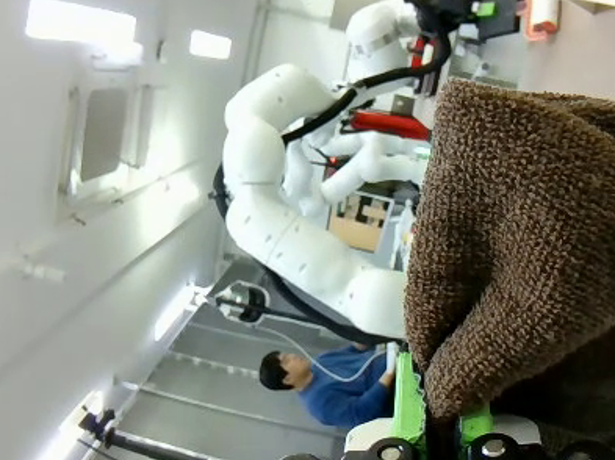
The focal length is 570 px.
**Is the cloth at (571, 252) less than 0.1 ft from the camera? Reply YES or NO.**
NO

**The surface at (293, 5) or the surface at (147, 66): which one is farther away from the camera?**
The more distant is the surface at (293, 5).

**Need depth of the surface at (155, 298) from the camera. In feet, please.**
Approximately 15.1 ft.

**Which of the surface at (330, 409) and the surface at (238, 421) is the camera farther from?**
It's the surface at (238, 421).

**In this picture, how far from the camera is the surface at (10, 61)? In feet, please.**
It's about 7.0 ft away.

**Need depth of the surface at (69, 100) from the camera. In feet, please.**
Roughly 8.9 ft.

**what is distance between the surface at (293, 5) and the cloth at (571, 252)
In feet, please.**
About 19.9 ft.

